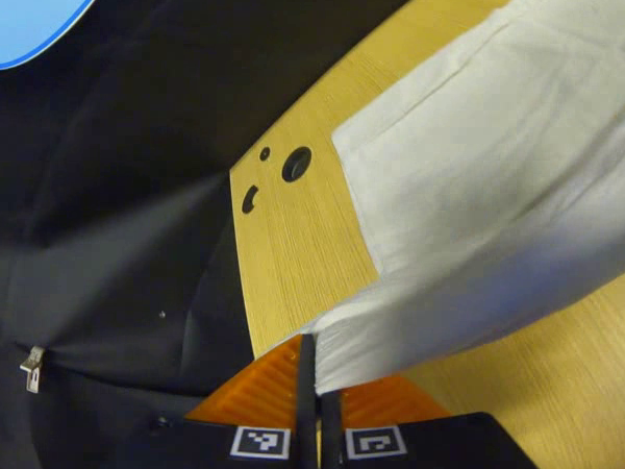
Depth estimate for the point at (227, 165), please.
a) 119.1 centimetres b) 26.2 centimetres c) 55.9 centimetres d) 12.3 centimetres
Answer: c
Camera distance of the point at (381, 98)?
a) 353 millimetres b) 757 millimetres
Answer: a
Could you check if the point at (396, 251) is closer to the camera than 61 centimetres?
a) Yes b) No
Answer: a
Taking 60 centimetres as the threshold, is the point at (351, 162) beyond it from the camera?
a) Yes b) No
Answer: b
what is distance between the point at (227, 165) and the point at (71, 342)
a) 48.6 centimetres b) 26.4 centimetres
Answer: a
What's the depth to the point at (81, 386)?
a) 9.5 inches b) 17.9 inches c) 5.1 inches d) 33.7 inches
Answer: b
